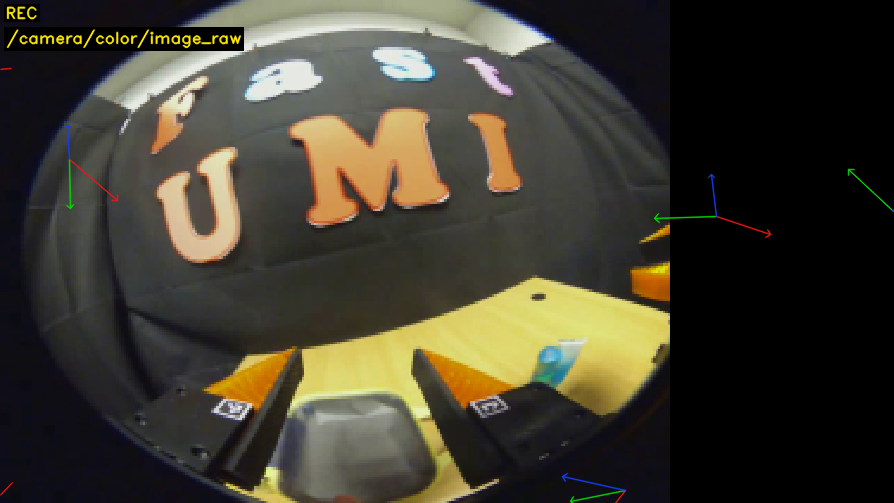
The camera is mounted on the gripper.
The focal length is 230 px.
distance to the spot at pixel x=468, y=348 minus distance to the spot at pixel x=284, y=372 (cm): 29.1
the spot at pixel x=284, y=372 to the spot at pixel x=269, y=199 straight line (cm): 48.5
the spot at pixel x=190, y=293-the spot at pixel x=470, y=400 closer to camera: spot at pixel x=470, y=400
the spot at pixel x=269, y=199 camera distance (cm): 51.6
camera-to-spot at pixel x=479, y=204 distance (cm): 52.2
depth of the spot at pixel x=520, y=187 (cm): 50.4
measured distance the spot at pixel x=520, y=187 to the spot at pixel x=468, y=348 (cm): 59.2
